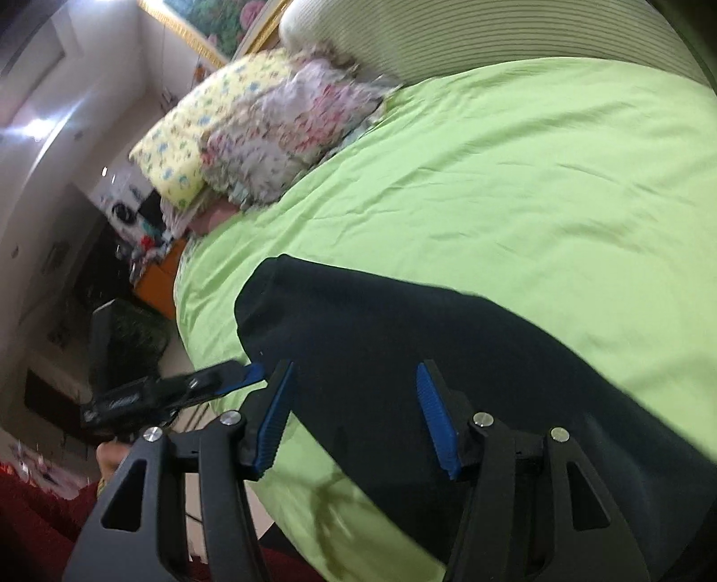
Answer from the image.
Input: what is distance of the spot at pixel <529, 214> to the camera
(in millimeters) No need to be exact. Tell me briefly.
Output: The camera is 199 mm from the spot at pixel <529, 214>.
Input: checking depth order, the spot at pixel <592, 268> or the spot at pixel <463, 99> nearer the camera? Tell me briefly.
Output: That would be the spot at pixel <592, 268>.
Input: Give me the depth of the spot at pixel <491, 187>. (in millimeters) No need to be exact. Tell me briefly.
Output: The spot at pixel <491, 187> sits about 238 mm away.
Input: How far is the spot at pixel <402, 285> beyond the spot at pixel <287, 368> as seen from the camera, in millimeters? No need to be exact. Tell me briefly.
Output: I'd say 133 mm.
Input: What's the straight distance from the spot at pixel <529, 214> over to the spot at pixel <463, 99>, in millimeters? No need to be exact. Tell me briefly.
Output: Roughly 263 mm in a straight line.
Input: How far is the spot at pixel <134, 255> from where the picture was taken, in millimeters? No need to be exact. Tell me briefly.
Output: The spot at pixel <134, 255> sits about 2183 mm away.
